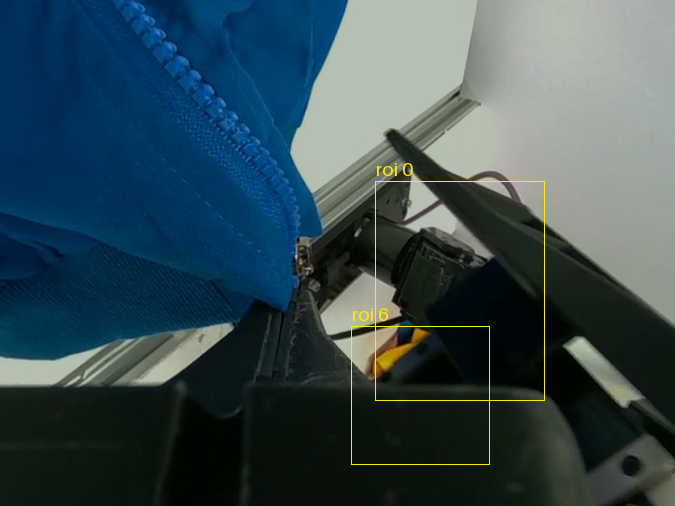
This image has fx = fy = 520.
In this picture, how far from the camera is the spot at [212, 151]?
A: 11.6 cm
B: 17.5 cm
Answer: A
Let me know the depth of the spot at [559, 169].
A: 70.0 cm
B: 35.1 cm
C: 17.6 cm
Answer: A
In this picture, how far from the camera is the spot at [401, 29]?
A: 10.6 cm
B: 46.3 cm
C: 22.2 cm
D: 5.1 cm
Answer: B
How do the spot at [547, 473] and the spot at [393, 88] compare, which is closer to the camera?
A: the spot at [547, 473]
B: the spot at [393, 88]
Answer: A
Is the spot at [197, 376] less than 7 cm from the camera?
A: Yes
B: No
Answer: B
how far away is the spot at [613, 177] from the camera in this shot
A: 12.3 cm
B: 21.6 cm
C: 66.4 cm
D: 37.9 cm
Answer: C
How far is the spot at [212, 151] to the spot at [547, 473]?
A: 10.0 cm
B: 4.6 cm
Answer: A
